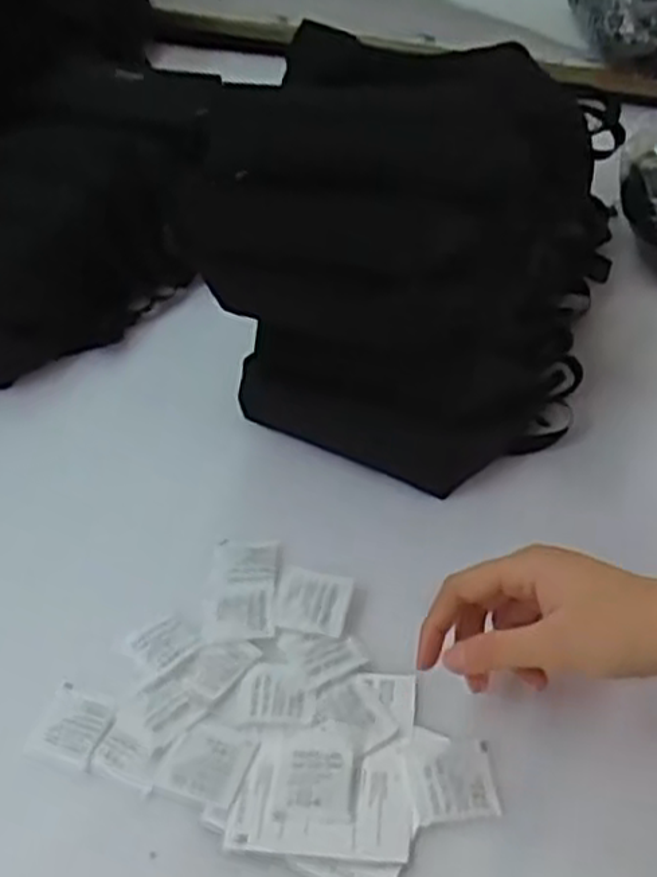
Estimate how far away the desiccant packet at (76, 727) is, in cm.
51.7
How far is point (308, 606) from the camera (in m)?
0.56
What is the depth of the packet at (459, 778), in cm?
48.0
